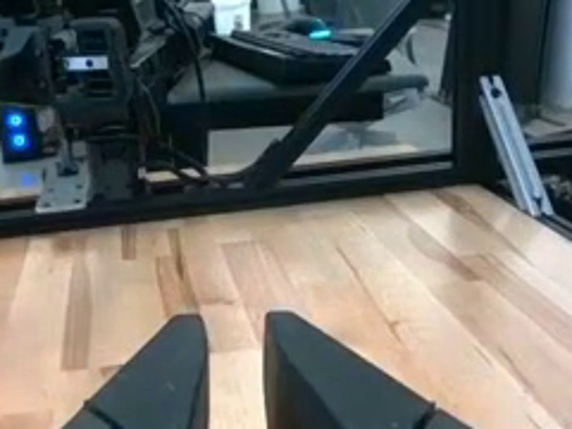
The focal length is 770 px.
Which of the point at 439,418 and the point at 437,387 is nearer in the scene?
the point at 439,418

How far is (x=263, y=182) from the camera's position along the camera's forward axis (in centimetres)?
79.5

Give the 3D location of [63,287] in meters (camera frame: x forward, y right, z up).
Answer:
(0.628, -0.188, -0.061)

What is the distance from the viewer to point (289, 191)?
0.797 m

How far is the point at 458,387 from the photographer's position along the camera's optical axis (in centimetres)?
46.3

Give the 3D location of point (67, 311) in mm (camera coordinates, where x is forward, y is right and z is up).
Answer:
(582, -170, -75)

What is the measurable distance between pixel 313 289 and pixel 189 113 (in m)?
0.562

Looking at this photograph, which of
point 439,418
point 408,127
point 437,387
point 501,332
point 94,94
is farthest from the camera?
point 408,127

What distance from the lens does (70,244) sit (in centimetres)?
72.0

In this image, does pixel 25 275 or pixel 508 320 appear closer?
pixel 508 320

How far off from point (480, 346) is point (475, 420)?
0.083m

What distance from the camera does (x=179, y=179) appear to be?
0.823 meters

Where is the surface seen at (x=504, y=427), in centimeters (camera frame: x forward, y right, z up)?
(42.4, 11.0, -11.1)

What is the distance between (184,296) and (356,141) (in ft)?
1.533

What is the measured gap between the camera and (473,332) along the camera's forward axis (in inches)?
20.67

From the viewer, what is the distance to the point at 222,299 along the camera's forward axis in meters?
0.590

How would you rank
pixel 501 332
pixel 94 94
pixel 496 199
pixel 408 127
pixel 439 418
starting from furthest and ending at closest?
pixel 408 127 > pixel 496 199 > pixel 94 94 > pixel 501 332 > pixel 439 418

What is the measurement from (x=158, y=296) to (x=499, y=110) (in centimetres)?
38.6

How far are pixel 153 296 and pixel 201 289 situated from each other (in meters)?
0.038

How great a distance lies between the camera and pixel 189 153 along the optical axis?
3.700ft

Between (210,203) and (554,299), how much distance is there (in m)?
0.346

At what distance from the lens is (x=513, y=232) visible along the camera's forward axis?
0.689 meters

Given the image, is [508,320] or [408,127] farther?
[408,127]
